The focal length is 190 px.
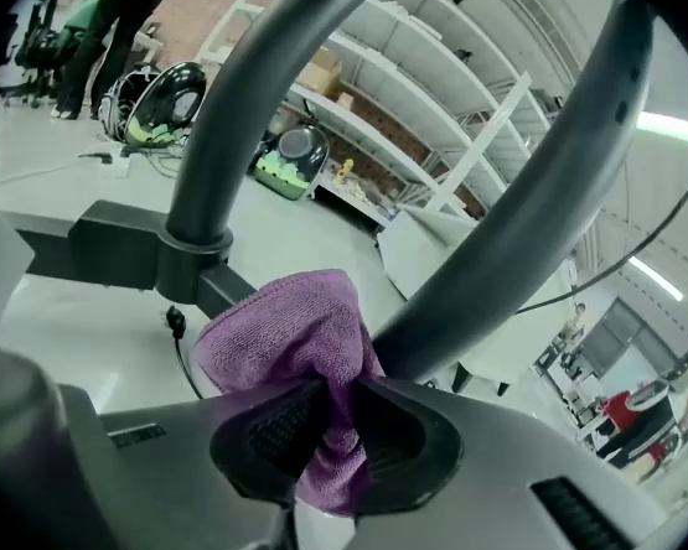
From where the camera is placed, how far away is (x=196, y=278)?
0.438 ft

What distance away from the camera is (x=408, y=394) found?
0.240ft

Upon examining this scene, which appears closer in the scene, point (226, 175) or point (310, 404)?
point (310, 404)

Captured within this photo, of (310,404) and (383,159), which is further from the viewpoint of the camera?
(383,159)

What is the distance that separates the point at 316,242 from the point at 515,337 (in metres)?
0.702

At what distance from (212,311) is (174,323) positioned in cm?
9.0

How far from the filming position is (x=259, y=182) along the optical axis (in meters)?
0.935

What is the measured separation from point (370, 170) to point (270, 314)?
1960mm

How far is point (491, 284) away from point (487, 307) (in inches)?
0.46

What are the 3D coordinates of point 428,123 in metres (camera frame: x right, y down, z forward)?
(0.664, -1.211, 1.187)

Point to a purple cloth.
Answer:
(286, 330)

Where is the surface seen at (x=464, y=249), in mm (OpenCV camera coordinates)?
(66, -14, 92)

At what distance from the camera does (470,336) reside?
0.274 feet

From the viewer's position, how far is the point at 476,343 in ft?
0.281

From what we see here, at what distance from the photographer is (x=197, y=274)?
0.133 m

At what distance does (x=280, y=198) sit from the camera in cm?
90.4

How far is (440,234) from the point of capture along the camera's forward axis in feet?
3.334

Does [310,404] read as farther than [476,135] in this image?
No
